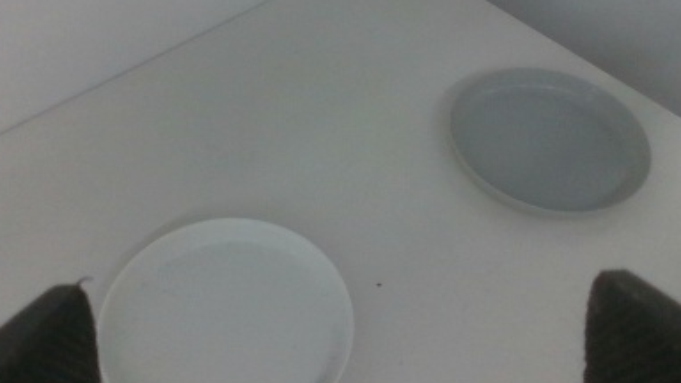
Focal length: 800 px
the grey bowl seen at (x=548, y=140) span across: 18.3cm
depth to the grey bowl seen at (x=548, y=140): 75.3cm
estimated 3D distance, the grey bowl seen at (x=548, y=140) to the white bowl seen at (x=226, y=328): 34.9cm
